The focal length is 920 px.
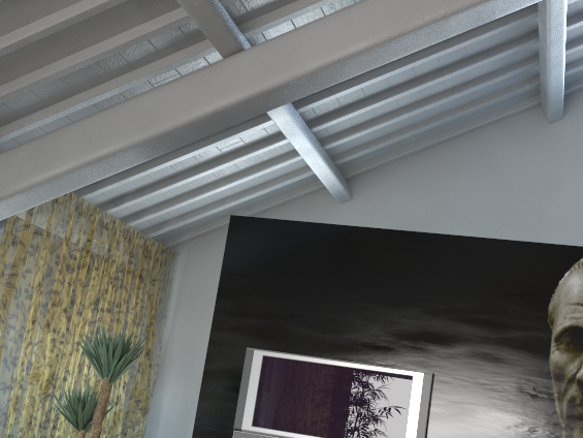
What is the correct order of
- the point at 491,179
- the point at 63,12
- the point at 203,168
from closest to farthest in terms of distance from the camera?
the point at 63,12 → the point at 203,168 → the point at 491,179

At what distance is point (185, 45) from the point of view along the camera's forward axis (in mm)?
5709

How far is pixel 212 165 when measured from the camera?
739 cm

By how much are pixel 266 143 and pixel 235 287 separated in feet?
4.15

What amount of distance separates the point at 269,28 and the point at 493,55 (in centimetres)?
213

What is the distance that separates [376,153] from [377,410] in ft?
9.26

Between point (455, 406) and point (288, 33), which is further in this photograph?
point (455, 406)

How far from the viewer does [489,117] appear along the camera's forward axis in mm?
8222

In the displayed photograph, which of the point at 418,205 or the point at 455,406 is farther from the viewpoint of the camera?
the point at 418,205

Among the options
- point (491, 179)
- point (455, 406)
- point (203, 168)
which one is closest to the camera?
point (455, 406)

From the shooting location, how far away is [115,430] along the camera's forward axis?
1795cm

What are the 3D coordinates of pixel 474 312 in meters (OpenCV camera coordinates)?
(1.25, 0.64, 6.25)

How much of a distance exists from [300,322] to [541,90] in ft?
9.88

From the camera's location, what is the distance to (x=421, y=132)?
816cm

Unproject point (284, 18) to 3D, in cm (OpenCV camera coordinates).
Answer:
(-4, -123, 563)

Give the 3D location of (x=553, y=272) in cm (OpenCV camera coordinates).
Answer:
(177, 36, 618)

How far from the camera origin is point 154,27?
533 centimetres

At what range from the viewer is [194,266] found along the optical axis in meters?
8.72

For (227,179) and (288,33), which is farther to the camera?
(227,179)

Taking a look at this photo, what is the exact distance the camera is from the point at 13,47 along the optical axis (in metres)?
5.08

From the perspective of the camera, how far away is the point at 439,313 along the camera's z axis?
632cm

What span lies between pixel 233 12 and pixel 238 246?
195 cm

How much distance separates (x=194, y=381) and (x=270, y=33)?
378cm
